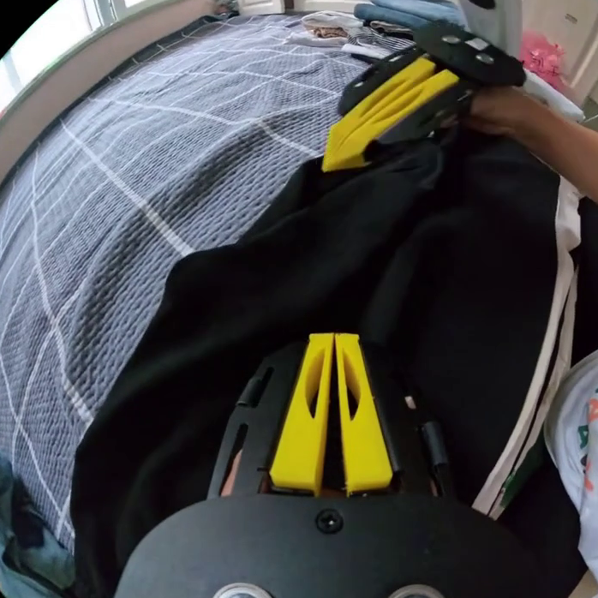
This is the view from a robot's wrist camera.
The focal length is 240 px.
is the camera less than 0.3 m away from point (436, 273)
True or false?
True
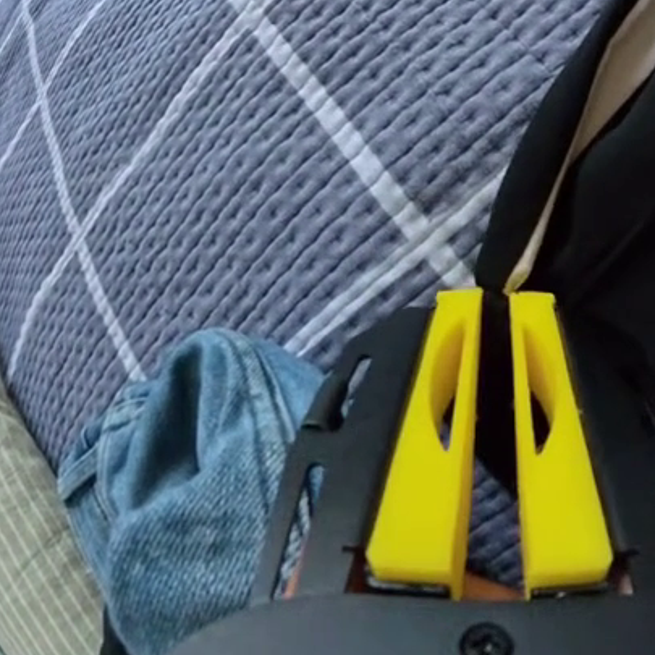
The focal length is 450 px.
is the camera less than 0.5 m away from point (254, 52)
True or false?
True
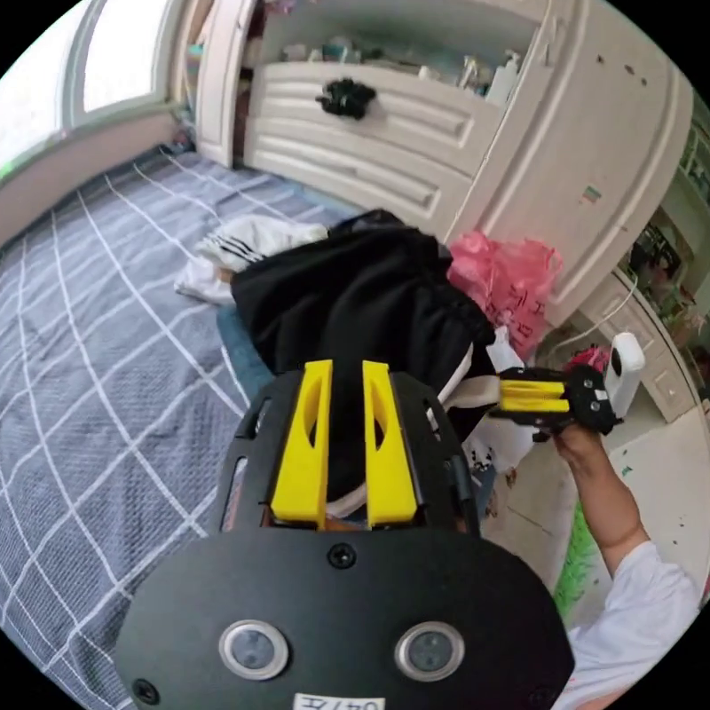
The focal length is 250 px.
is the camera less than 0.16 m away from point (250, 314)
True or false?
False
